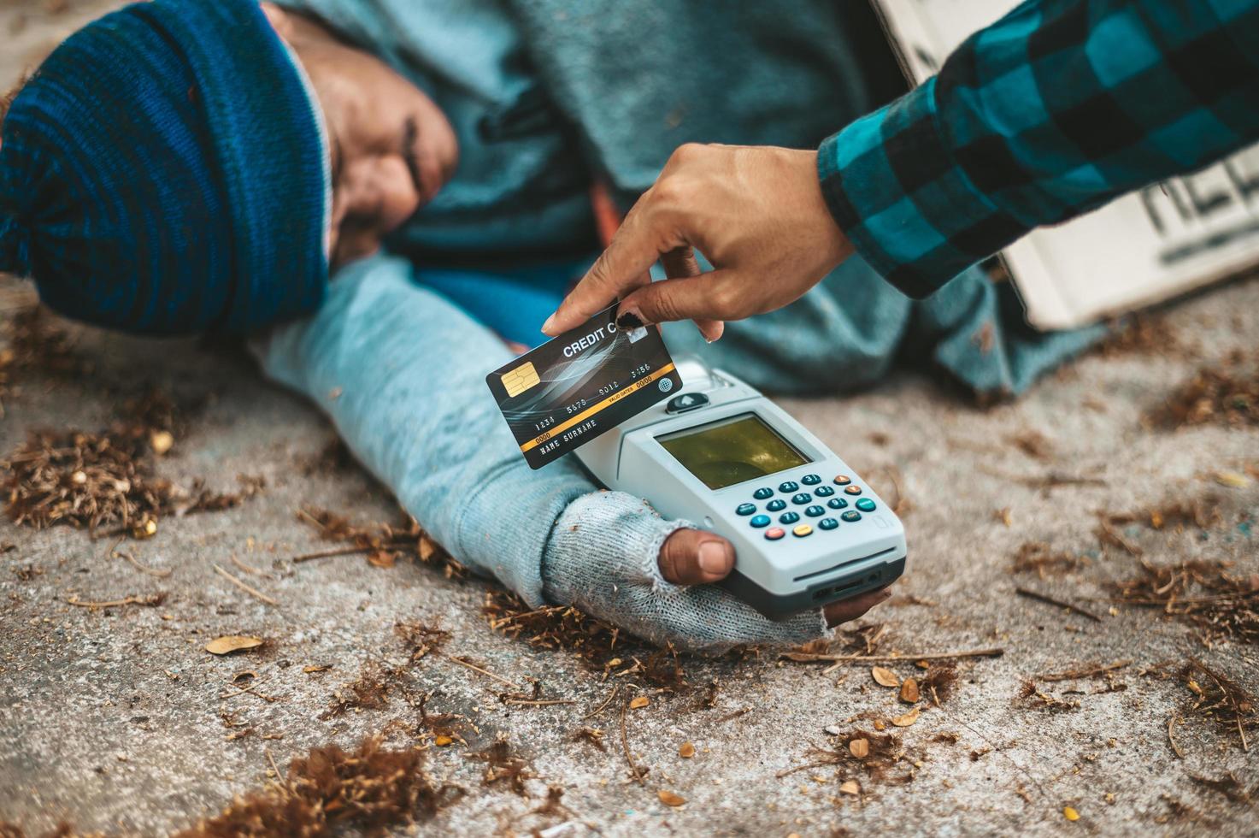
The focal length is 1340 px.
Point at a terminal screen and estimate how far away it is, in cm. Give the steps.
Position in the image: (732, 450)
Edge pixels: (656, 439), (808, 459)
Apparent span = sqrt((808 - 656)^2 + (459 - 439)^2) = 153 px
Physical span: about 7.5 cm
Distance = focal length * physical span / apparent span = 1340 * 7.5 / 153 = 65.7 cm
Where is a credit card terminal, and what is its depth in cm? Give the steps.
Position in the image: (755, 492)
Edge pixels: (633, 417), (891, 581)
Apparent span = sqrt((891 - 633)^2 + (581 - 417)^2) = 306 px
Physical span: about 14.1 cm
Distance = focal length * physical span / apparent span = 1340 * 14.1 / 306 = 61.7 cm
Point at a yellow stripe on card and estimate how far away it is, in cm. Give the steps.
Position in the image: (597, 407)
Edge pixels: (520, 449), (673, 366)
Apparent span = sqrt((673 - 520)^2 + (449 - 366)^2) = 174 px
Physical span: about 8.4 cm
Distance = focal length * physical span / apparent span = 1340 * 8.4 / 174 = 64.7 cm
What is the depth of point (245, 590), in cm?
70.9
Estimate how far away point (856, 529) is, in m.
0.59
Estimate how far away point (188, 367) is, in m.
0.97
